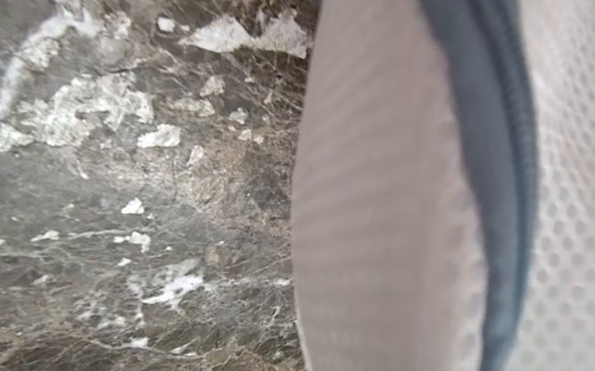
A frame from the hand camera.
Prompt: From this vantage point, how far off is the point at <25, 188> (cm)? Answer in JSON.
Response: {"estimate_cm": 19.4}

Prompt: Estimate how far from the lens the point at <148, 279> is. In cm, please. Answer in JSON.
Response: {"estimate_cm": 23.7}

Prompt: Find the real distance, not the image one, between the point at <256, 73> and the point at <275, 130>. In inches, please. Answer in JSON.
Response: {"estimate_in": 1.0}

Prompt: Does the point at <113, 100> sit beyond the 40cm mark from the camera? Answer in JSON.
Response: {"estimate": false}

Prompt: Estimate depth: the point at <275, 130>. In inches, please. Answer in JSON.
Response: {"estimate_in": 8.7}

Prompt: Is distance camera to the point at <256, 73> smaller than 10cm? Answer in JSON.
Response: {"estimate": false}

